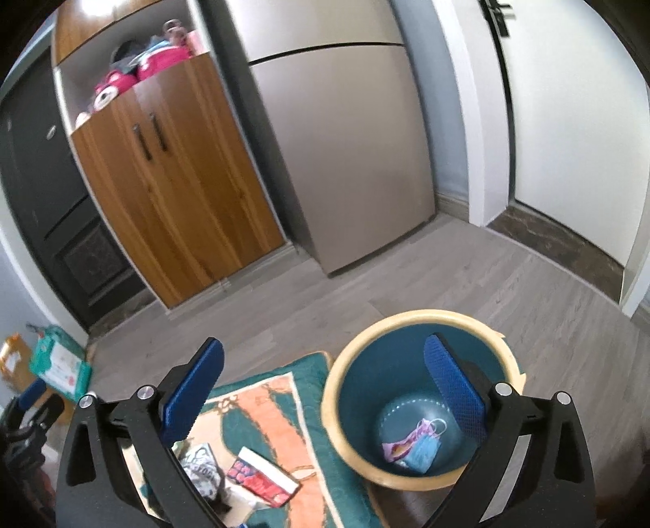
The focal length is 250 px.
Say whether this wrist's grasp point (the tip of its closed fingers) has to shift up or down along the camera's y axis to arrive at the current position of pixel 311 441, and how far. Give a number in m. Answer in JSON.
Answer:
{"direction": "down", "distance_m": 0.187}

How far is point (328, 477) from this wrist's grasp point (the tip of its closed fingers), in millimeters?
235

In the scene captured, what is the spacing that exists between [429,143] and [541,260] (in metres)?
0.643

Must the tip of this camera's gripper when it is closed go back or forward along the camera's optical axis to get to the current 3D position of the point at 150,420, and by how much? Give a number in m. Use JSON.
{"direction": "back", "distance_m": 0.080}

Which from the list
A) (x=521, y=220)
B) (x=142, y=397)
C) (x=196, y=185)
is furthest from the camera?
(x=521, y=220)

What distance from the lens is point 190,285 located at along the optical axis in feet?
2.965

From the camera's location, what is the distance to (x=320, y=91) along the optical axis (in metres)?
0.574

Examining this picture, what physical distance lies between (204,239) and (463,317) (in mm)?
859

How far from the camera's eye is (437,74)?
635 mm

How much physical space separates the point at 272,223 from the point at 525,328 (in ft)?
3.076

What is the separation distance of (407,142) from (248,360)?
0.901 metres

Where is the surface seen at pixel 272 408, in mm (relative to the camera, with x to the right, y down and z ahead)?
(-79, 207, 323)

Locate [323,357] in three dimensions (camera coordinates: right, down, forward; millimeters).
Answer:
(-4, 145, 395)

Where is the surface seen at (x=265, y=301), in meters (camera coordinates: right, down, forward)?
(-0.221, 0.123, 0.904)

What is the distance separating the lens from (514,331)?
0.510m

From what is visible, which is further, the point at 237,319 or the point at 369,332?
the point at 237,319

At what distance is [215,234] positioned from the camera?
86.5 centimetres

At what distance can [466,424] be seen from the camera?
64mm

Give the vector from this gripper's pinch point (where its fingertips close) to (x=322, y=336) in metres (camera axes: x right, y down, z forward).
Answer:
(-0.011, 0.159, 0.579)

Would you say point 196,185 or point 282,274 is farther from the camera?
point 282,274

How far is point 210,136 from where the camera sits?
0.696 metres

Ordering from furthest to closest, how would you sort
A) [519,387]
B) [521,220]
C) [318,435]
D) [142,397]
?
[521,220] > [318,435] > [519,387] > [142,397]

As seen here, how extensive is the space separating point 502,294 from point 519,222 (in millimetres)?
466

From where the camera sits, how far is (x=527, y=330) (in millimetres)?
496

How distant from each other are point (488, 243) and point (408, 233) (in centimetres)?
33.8

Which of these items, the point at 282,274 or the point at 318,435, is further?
the point at 282,274

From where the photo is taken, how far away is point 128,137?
1.807 feet
